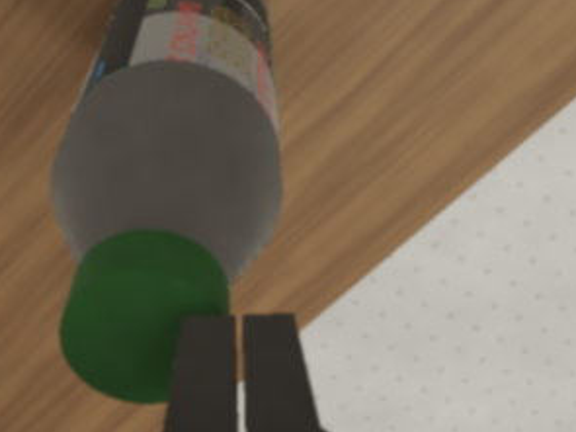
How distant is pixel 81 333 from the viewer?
0.15 meters

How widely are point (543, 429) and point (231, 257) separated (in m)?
0.28

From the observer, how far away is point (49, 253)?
13.55 inches

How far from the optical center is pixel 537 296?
0.37 m

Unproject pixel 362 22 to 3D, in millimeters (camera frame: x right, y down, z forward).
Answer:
(25, -66, 302)

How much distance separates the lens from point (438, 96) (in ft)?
1.04

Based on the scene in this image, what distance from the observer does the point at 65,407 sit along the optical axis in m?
0.39

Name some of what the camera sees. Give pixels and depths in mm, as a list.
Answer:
- bottle [166, 169]: 173 mm

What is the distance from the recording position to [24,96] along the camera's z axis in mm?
310

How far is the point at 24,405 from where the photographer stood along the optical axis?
38.4cm

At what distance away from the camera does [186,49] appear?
207 mm

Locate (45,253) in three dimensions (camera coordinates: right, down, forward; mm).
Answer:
(-95, 15, 344)
